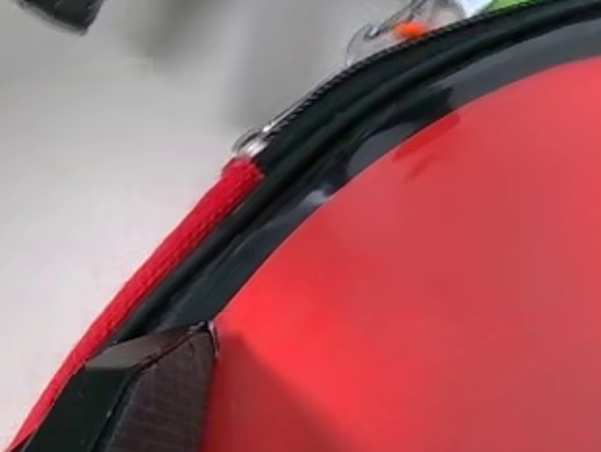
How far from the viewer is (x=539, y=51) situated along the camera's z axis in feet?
0.403

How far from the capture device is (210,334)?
0.099 meters

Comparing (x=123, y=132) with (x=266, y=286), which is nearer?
(x=266, y=286)

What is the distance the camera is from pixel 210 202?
11.1 centimetres

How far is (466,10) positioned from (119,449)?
104 mm

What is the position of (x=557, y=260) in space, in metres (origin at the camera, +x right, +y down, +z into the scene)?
(0.037, 0.005, 0.106)

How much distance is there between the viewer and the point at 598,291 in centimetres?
10.3

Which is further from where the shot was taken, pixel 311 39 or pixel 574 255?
pixel 311 39

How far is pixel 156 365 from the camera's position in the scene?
0.261 ft

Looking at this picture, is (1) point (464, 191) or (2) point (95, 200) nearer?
(1) point (464, 191)

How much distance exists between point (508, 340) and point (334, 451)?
2.8 centimetres

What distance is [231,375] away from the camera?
0.329ft

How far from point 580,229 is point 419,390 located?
0.114 ft

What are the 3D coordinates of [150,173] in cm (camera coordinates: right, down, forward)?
(-2.8, -1.0, 15.2)

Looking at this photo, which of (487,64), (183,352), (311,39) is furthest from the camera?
(311,39)

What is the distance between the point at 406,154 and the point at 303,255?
0.023 m

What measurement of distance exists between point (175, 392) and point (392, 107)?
0.057 m

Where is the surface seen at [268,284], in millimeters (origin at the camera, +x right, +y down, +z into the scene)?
(-4, 8, 107)

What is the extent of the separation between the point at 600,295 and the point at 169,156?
0.087m

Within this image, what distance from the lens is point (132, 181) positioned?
0.498 ft

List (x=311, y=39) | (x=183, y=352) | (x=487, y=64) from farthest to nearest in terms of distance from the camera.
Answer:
(x=311, y=39), (x=487, y=64), (x=183, y=352)

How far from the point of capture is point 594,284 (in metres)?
0.104

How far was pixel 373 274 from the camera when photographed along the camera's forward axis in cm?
10.6
